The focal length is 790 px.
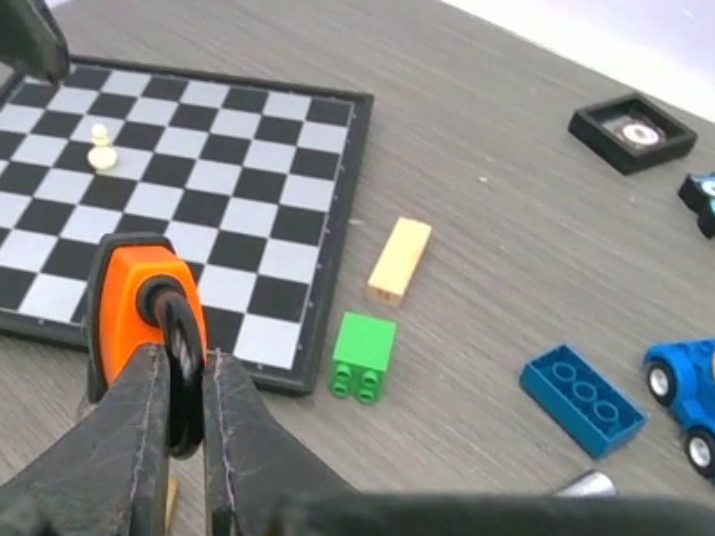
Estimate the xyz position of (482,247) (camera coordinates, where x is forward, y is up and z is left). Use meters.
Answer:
(0.593, 0.015, -0.086)

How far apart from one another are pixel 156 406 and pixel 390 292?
1.400ft

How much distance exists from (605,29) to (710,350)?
1.250 ft

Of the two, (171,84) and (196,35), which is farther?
(196,35)

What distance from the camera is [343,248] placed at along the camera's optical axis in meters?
0.572

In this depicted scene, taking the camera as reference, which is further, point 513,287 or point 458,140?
point 458,140

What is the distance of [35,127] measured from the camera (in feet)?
1.966

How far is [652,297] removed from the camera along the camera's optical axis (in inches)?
22.77

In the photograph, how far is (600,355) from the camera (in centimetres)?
53.5

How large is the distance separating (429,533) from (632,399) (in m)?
0.508

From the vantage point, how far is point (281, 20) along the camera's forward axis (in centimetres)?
79.4

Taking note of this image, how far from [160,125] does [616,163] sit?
1.204ft

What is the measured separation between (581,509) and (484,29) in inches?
32.50

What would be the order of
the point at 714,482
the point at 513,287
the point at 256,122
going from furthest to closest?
1. the point at 256,122
2. the point at 513,287
3. the point at 714,482

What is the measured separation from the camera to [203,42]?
750mm

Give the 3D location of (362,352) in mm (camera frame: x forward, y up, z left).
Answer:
(470, -50, -1)

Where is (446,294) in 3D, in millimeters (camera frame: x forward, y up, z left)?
(555, -18, -57)

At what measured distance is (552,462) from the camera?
473 mm

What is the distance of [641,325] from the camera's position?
559 millimetres

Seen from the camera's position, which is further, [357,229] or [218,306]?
[357,229]

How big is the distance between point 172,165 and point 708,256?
0.394 m

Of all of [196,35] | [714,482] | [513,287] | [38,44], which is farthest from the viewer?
[196,35]

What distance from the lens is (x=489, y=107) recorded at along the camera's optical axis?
0.722 m
